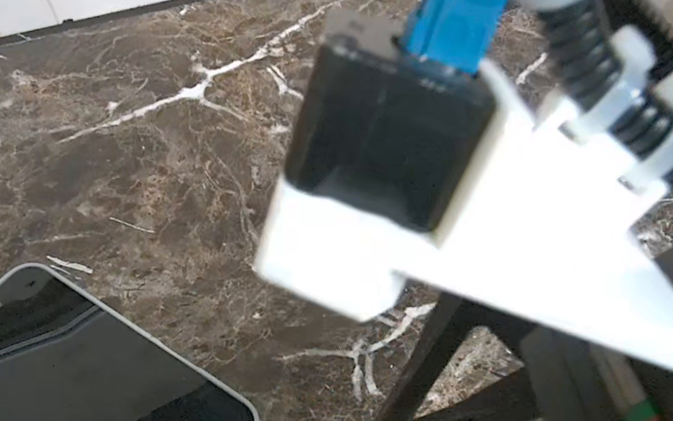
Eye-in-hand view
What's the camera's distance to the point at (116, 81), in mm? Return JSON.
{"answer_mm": 405}
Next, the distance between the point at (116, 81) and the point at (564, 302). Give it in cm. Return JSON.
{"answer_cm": 37.3}
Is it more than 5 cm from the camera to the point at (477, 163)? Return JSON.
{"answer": true}
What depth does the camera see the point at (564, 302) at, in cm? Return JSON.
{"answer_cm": 10.3}
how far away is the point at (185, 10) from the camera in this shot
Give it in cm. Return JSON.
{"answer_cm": 47.5}
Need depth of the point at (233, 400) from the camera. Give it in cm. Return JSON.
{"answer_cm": 26.4}
